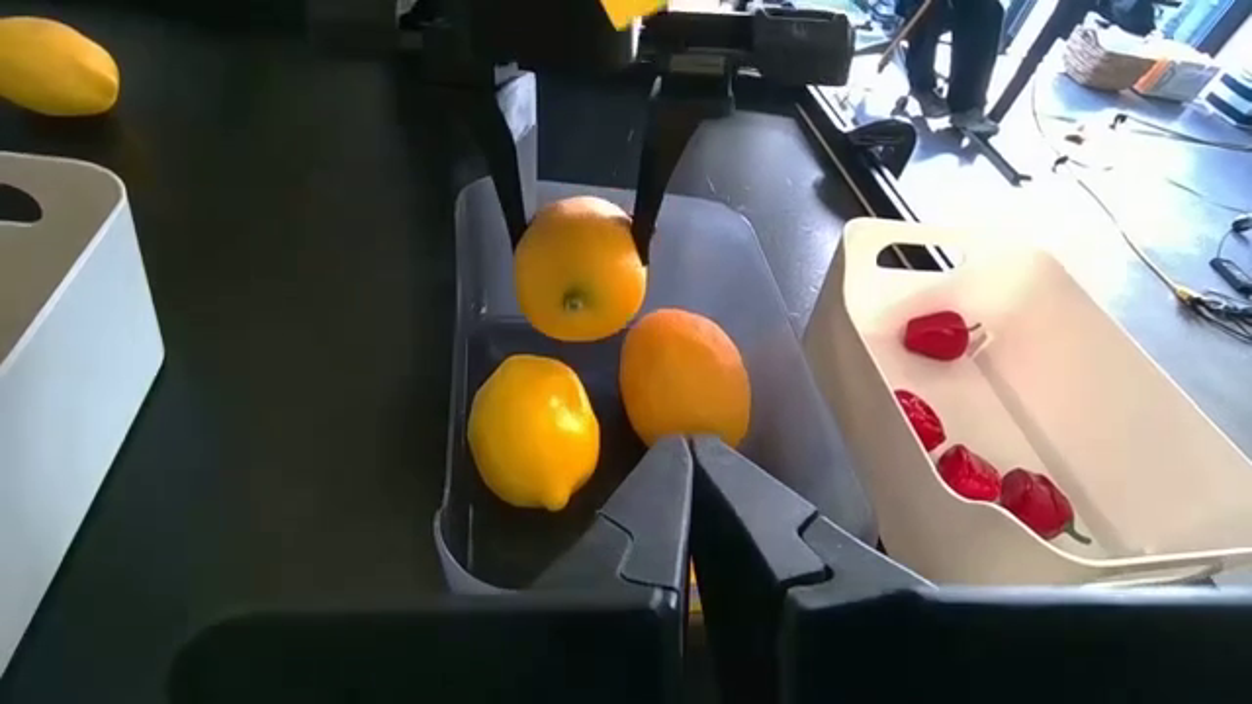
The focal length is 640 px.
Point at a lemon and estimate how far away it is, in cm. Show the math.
Pixel: (533, 417)
Edges: (533, 356), (533, 507)
Apparent size = 507 - 356 = 151 px
Physical size ≈ 6.0 cm
Distance from the camera = focal length × physical size / apparent size = 640 × 6.0 / 151 = 25.4 cm
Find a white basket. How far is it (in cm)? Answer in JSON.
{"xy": [1059, 401], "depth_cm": 35.0}
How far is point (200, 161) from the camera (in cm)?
38.0
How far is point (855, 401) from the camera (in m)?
0.310
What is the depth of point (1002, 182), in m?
2.712
